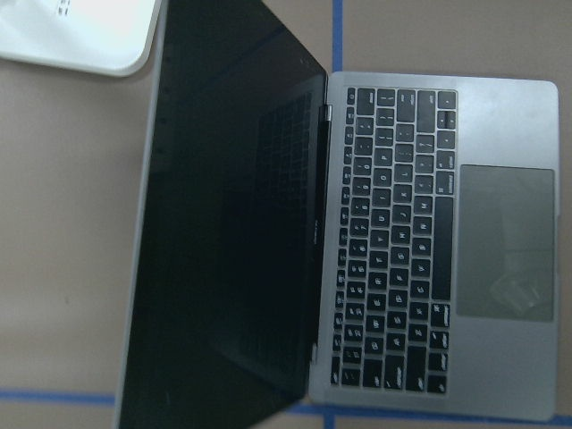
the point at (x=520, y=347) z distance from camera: 34.4 cm
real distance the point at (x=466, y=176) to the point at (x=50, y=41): 42.9 cm
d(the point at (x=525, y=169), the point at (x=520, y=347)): 15.0 cm
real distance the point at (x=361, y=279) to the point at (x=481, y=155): 15.0 cm
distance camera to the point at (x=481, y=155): 36.1 cm
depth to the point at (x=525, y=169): 35.7 cm
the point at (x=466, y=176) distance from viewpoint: 35.8 cm
